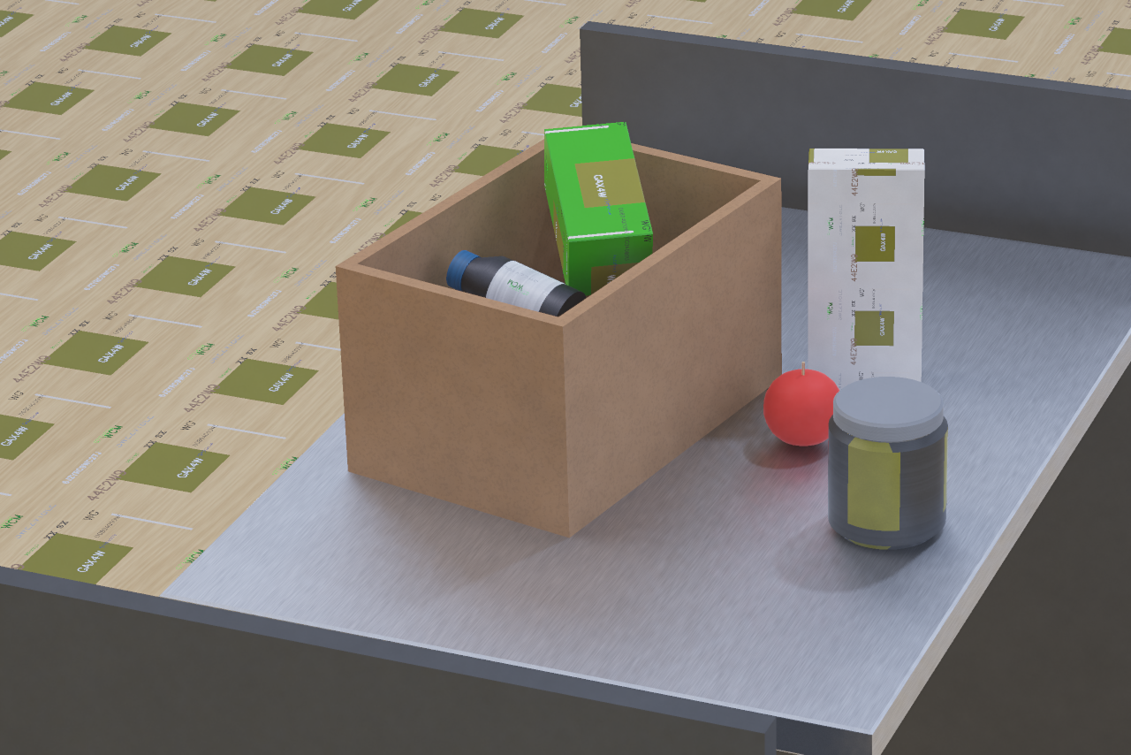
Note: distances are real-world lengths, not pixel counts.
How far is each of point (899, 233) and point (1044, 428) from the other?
0.184m

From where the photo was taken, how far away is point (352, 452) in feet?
9.353

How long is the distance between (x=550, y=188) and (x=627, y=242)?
11.0cm

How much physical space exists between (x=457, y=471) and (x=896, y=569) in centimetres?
33.5

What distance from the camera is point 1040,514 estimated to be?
334.1cm

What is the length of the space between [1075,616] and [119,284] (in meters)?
1.948

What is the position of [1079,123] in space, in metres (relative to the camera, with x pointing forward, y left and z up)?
(3.165, -0.427, 0.211)

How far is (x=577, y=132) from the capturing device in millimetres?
2904

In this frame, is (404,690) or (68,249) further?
(68,249)

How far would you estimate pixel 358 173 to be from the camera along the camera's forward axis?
5289mm

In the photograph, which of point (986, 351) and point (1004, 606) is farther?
point (1004, 606)

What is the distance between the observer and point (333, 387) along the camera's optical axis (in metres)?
4.700

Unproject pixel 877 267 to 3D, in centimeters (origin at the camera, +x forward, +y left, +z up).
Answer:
(290.8, -23.8, 8.4)

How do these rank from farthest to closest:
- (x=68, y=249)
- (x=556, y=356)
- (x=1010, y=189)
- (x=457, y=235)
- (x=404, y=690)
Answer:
(x=68, y=249) > (x=1010, y=189) > (x=457, y=235) > (x=556, y=356) > (x=404, y=690)

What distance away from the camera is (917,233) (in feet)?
9.490

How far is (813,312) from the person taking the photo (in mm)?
2929

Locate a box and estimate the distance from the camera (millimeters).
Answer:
(865, 263), 2907 millimeters

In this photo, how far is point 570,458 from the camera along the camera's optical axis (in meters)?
2.735
